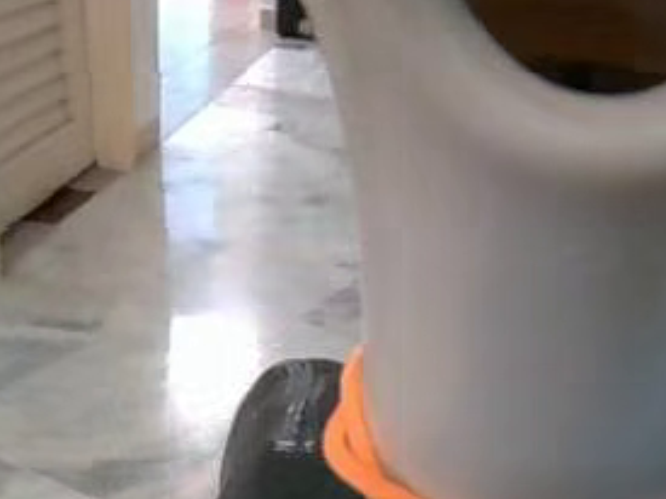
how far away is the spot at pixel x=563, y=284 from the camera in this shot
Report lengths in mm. The depth is 59 mm.
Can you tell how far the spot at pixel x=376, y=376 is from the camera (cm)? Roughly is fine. Roughly 6 cm.
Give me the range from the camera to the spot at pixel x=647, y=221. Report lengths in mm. Somewhere near 57 mm.
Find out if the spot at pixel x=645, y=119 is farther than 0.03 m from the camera yes
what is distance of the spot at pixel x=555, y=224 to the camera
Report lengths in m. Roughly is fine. Its depth is about 0.06 m.
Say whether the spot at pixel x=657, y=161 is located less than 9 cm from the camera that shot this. yes
